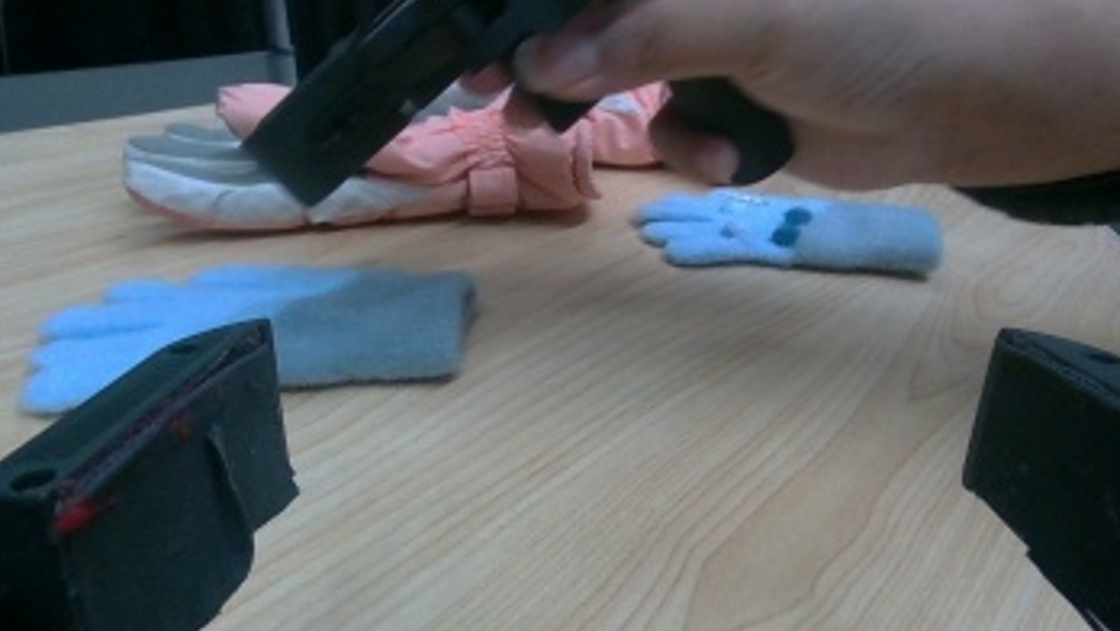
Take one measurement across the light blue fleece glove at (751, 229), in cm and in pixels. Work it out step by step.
Actual size ~ 13.1 cm
Endpoints: (641, 225), (940, 237)
Size in pixels = sqrt((940 - 641)**2 + (237 - 225)**2) = 299 px
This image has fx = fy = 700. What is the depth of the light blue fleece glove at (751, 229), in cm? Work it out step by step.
Distance from the camera = focal length * actual size / size in pixels = 700 * 13.1 / 299 = 30.7 cm
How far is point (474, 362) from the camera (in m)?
0.233
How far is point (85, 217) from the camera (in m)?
0.313
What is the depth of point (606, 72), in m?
0.177
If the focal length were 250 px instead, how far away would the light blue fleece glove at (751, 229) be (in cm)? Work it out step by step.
Distance from the camera = focal length * actual size / size in pixels = 250 * 13.1 / 299 = 11.0 cm
